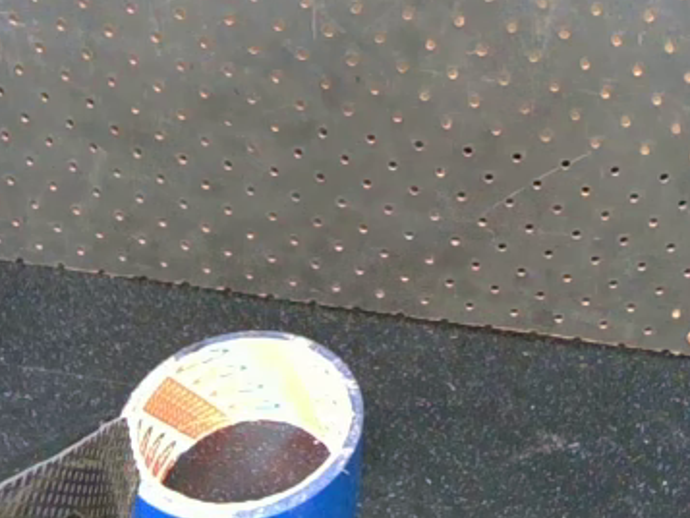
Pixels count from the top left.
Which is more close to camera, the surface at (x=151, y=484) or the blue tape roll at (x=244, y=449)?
the surface at (x=151, y=484)
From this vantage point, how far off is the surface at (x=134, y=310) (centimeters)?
about 38.3 centimetres
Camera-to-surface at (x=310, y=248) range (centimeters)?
about 38.2 centimetres
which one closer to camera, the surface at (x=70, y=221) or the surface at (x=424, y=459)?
the surface at (x=424, y=459)
